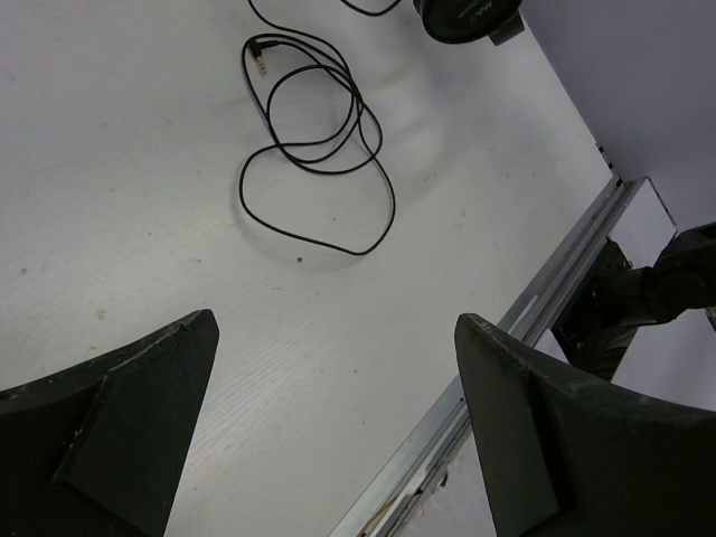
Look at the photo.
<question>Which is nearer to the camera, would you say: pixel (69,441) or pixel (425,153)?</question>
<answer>pixel (69,441)</answer>
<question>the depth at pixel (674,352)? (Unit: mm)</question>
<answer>about 614 mm</answer>
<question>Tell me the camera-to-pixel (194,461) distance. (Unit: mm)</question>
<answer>about 261 mm</answer>
